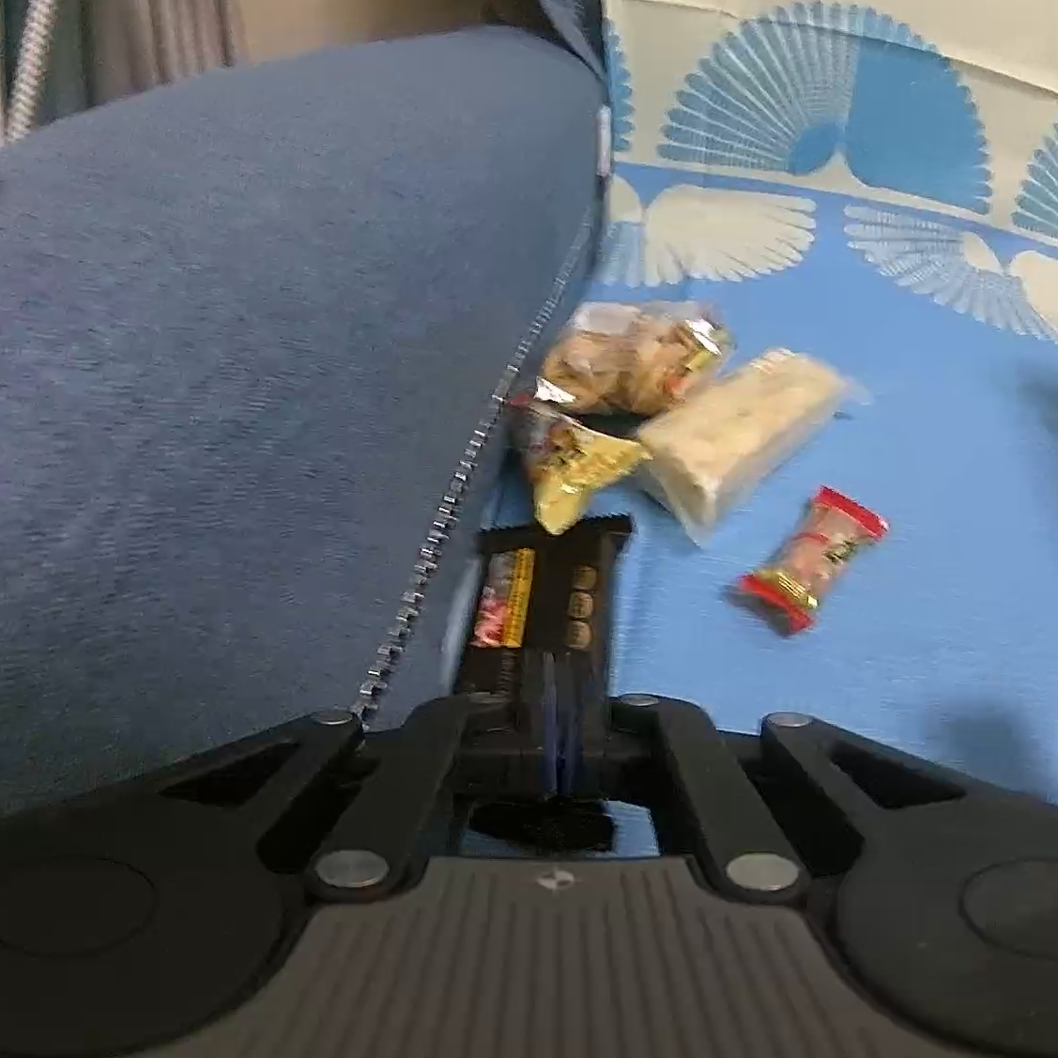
If the pale rice bar at x=735, y=437 stays put and the black chocolate bar at x=544, y=602 is nudged so they separate, which way is the black chocolate bar at x=544, y=602 nudged, left or right, as the camera sees it?
[1] right
[2] left
-> [2] left
Making a two-panel strip of the red candy at x=811, y=572 and the black chocolate bar at x=544, y=602 arranged as they are in the photo, which panel goes on the right, the red candy at x=811, y=572 or the black chocolate bar at x=544, y=602?
[1] the red candy
[2] the black chocolate bar
-> [1] the red candy
Quick one: tapping the yellow packet at x=571, y=462 to move it nearer the pale rice bar at x=735, y=437. left or right side, as seen in the image?
[1] left
[2] right
-> [1] left
